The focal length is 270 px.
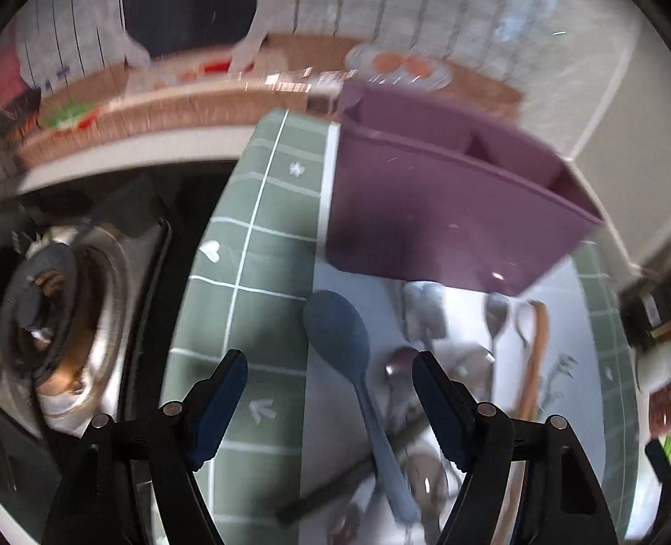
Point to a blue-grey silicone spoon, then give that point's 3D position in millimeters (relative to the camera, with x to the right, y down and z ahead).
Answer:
(341, 338), at (4, 41, 165)

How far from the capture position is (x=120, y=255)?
16.3 centimetres

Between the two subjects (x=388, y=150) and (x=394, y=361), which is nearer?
(x=388, y=150)

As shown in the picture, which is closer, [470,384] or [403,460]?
[403,460]

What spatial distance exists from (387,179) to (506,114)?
0.29 meters

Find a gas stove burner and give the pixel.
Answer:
(55, 316)

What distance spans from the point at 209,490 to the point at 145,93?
395mm

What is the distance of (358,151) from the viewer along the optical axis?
0.11m

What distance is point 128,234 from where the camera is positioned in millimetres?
163

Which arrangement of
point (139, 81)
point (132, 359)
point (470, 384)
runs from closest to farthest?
point (132, 359) < point (470, 384) < point (139, 81)

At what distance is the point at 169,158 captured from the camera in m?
0.24

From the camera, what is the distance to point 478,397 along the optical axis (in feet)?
0.51

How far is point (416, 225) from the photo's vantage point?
0.476 feet

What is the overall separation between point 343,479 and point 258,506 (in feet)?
0.17

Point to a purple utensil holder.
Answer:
[444, 201]

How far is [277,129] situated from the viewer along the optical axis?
0.25 meters

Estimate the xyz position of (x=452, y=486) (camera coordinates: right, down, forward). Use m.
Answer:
(0.075, 0.134, 0.121)

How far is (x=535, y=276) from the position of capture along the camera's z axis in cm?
17.2

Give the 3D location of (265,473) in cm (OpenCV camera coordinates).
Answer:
(-3.7, 10.8, 11.5)

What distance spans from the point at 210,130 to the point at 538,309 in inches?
15.41
